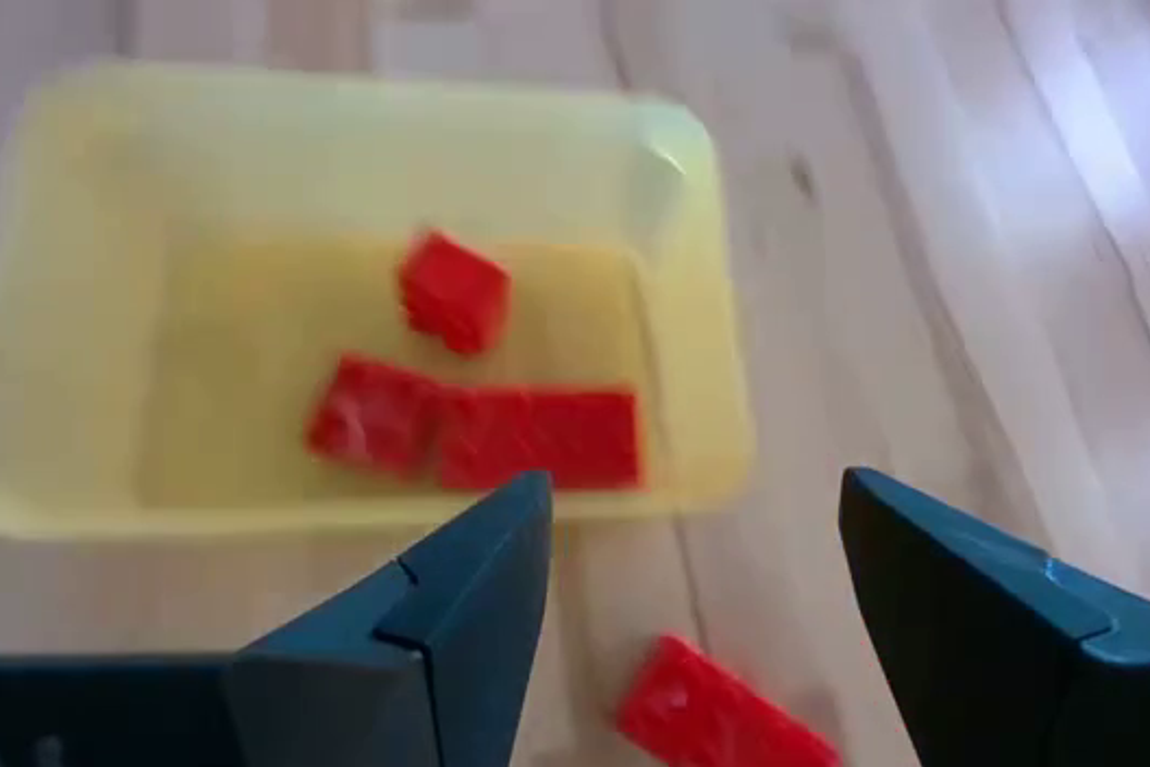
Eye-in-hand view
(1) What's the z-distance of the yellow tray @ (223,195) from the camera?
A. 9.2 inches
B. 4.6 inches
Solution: A
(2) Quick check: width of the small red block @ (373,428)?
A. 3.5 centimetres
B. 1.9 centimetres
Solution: A
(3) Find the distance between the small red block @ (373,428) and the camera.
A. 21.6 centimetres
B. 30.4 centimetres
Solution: A
